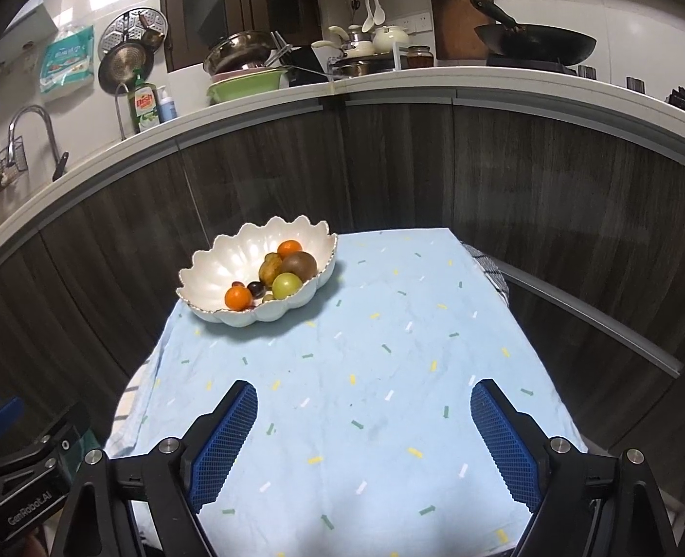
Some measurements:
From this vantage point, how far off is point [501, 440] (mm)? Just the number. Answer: 75
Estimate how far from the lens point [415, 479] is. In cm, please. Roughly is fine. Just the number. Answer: 22
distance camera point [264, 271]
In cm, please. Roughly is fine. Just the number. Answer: 48
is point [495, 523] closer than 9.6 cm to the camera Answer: no
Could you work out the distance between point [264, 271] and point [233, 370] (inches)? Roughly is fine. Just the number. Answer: 7
